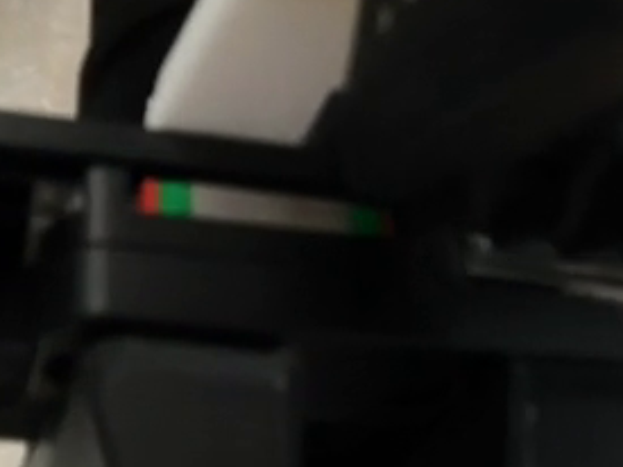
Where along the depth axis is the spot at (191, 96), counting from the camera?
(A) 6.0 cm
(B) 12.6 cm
(B) 12.6 cm

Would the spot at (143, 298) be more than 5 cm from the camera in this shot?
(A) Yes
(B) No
(A) Yes

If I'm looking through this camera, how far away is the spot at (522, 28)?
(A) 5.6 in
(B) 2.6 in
(B) 2.6 in

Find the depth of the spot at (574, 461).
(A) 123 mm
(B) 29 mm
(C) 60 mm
(A) 123 mm

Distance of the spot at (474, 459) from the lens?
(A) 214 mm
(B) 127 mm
(B) 127 mm

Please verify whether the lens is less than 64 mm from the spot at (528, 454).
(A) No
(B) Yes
(A) No

